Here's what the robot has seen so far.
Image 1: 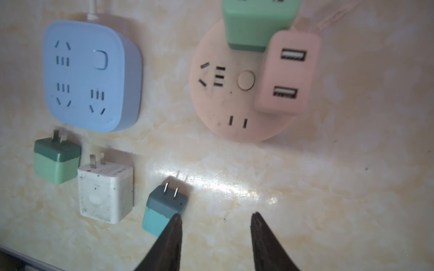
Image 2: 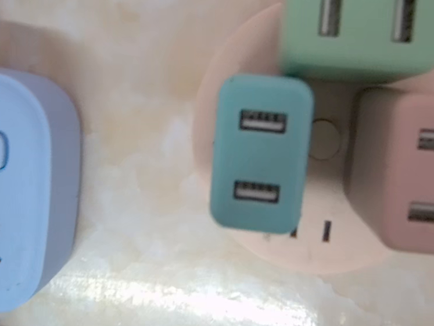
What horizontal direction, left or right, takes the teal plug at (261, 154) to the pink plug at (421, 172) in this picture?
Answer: right
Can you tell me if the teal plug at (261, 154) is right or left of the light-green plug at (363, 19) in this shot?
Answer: left
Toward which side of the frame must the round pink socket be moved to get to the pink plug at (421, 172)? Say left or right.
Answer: right
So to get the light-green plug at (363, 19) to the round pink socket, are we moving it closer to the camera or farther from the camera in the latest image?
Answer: farther
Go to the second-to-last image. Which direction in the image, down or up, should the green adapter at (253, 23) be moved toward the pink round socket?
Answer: down
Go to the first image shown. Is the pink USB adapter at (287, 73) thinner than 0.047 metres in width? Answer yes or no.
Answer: Yes
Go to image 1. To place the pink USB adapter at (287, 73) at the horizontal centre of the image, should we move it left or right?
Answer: left
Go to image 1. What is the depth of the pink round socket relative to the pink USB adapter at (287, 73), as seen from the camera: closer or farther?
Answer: farther
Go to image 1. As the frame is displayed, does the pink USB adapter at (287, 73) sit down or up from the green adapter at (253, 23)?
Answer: down
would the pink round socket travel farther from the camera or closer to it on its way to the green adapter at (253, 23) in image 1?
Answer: closer
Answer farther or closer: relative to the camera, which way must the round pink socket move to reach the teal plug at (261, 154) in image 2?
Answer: closer
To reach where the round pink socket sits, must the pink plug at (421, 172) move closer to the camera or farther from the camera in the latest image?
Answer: farther
